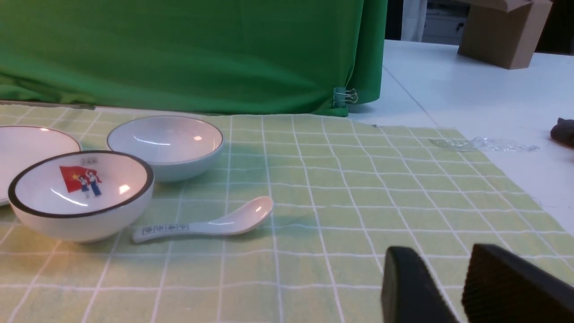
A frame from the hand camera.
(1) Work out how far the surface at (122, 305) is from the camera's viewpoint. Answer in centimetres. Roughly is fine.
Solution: 30
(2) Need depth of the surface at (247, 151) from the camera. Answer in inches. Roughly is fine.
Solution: 21
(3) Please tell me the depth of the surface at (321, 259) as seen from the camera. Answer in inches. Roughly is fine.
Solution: 14
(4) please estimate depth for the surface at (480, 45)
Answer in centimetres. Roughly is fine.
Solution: 106
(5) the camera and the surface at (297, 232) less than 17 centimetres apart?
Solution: No
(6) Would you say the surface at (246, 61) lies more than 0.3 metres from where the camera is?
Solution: Yes
